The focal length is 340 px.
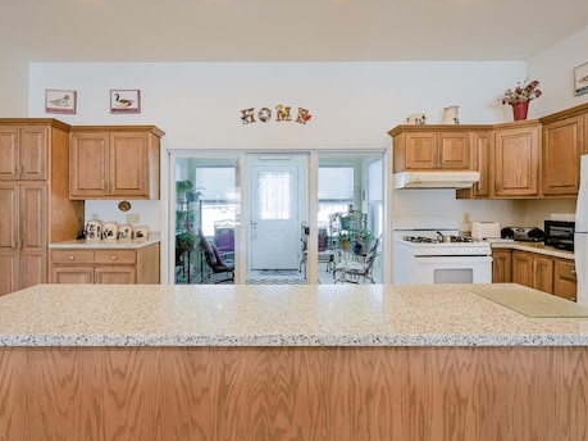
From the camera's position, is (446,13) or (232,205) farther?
(232,205)

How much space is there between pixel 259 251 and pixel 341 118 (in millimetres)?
1858

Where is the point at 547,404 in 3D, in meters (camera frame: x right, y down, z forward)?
(0.76, 0.55, 1.08)

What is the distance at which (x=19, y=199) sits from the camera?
3.21m

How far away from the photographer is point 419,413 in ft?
3.48

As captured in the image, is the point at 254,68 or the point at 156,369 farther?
the point at 254,68

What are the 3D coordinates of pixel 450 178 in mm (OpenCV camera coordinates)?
(1571, -424, 3548)

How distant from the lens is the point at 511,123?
11.8 feet

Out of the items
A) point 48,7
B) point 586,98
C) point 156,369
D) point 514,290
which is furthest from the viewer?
point 586,98

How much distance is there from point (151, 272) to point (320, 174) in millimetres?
2205

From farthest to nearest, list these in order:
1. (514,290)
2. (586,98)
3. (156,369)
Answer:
1. (586,98)
2. (514,290)
3. (156,369)

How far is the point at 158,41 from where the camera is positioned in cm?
334

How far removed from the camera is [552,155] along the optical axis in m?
3.37

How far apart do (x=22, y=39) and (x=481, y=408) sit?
4588 mm

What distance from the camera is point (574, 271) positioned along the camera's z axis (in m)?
2.85

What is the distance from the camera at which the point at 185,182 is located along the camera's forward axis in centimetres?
404

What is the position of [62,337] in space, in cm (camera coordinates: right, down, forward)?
(-69, 34, 98)

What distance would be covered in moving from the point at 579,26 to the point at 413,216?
7.58 feet

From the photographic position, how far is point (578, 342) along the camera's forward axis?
1.05 m

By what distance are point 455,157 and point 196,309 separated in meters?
3.36

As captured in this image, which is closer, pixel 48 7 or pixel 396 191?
pixel 48 7

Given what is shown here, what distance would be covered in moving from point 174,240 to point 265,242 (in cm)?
109

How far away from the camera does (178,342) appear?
3.25ft
